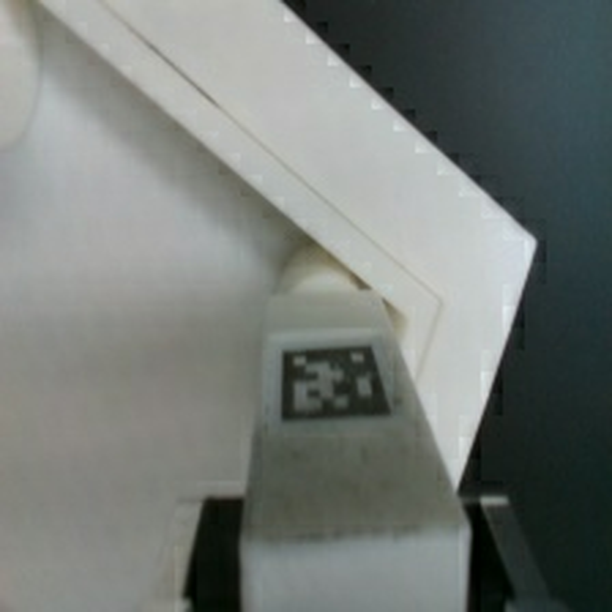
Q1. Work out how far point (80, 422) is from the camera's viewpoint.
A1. ~15.1 centimeters

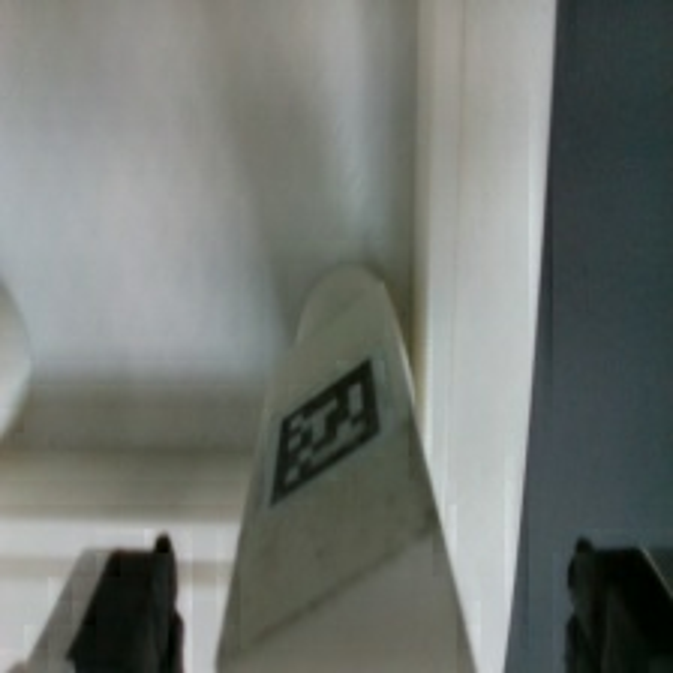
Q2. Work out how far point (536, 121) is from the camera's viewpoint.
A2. ~10.9 centimeters

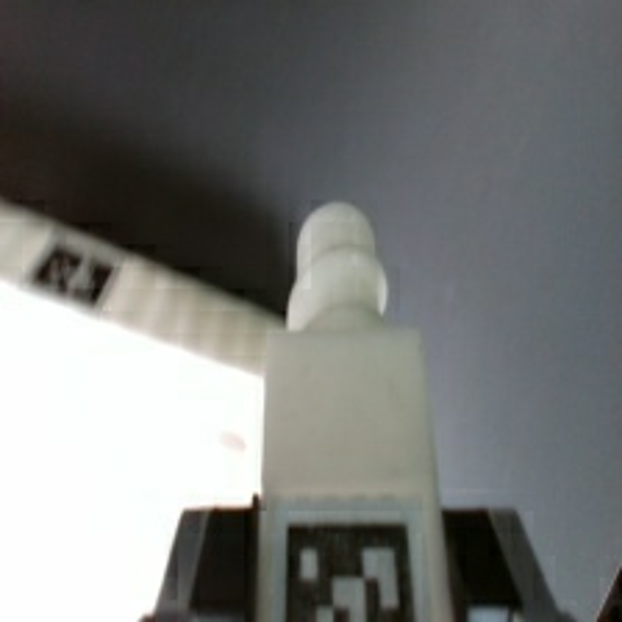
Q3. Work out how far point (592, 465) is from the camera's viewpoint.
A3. ~20.7 centimeters

